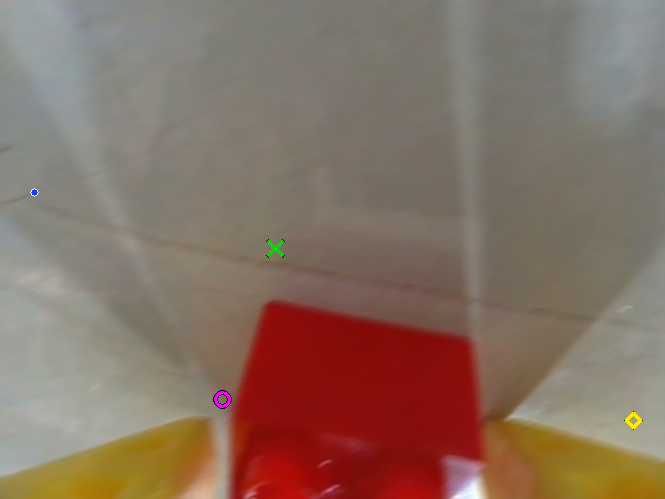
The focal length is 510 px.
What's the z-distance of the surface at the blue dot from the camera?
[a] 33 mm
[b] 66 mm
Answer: [b]
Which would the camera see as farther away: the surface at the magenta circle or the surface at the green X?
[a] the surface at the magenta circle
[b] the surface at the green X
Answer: [a]
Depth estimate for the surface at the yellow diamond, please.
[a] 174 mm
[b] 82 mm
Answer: [b]
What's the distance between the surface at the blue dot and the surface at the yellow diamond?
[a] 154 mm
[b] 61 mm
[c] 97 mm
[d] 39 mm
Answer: [c]
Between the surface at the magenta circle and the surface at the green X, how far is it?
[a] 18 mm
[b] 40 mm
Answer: [b]
